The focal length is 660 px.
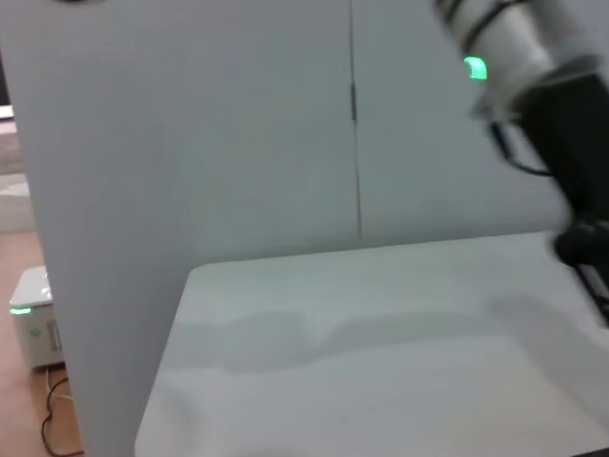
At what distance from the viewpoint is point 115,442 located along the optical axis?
85.1cm

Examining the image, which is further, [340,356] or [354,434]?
[340,356]

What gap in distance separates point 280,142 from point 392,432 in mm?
392

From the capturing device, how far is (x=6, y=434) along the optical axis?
5.006 feet

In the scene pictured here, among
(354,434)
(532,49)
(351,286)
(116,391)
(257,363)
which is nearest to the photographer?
(532,49)

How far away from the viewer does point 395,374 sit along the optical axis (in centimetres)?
52.4

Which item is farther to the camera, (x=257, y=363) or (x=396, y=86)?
(x=396, y=86)

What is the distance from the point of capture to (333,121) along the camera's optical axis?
75.3 centimetres

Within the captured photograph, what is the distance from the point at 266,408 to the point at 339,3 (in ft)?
1.428

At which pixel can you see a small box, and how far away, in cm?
(35,318), 173.9 cm

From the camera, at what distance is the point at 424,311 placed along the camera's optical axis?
63.0 centimetres

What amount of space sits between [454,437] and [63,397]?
1.431 meters

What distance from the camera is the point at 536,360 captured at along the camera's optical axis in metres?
0.533

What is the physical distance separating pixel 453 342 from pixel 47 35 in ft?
1.638

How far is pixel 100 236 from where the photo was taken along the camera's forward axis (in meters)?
0.764

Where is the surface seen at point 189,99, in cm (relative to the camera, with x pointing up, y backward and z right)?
(14.0, -72.4, -12.5)

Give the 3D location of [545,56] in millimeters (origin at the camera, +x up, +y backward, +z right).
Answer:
(96, -371, 135)

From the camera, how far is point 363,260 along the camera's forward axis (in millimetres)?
766
